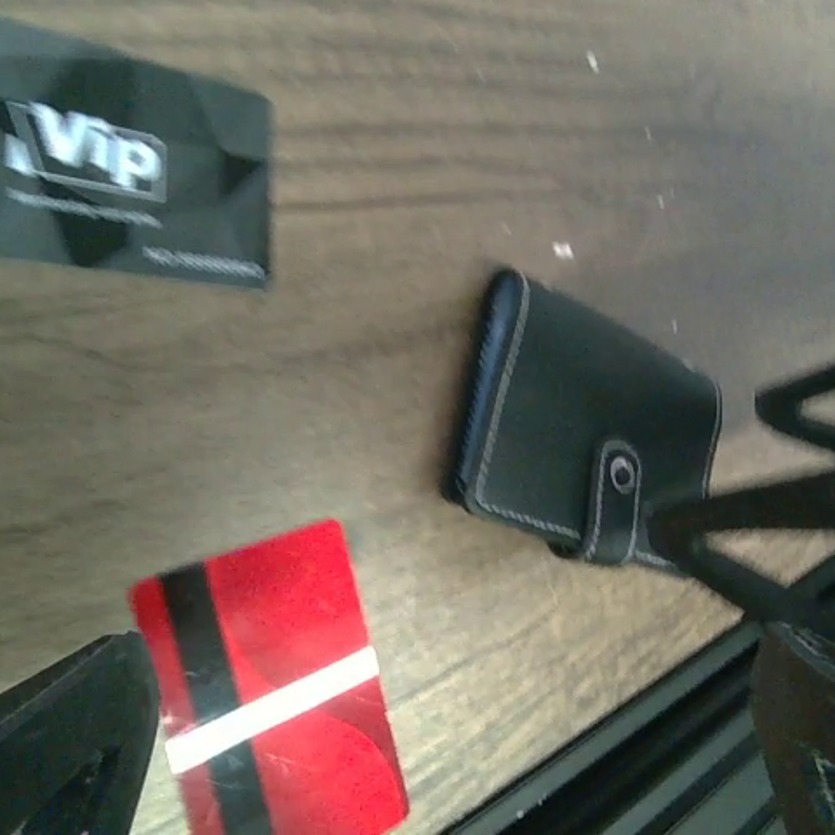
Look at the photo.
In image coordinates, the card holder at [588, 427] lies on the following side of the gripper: right.
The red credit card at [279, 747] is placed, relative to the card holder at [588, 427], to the left in this shot.
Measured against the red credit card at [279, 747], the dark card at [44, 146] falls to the left in the image.
